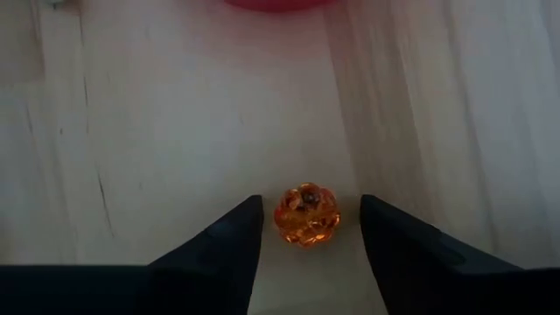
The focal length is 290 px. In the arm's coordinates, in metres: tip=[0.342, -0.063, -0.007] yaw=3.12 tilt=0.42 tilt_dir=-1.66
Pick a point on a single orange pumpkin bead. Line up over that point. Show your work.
Single orange pumpkin bead: at (305, 214)
Spot straight below the gripper: (311, 206)
Gap right in the picture ~ -0.003 m
Gap up in the picture ~ -0.003 m
Picture right, in the arm's axes = (cos(yaw), sin(yaw)) = (cos(3.12), sin(3.12)) = (-1.000, 0.022)
Picture up, in the arm's axes = (-sin(yaw), cos(yaw)) = (-0.022, -1.000)
Move = gap right * picture right + gap up * picture up = -0.003 * (-1.000, 0.022) + (-0.003) * (-0.022, -1.000) = (0.003, 0.003) m
Target = tip + move = (0.342, -0.063) + (0.003, 0.003) = (0.345, -0.060) m
Distance to move = sqrt(0.003**2 + 0.003**2) = 0.004 m
Lined up to begin with (within 0.02 m)? 0.004 < 0.02, so yes
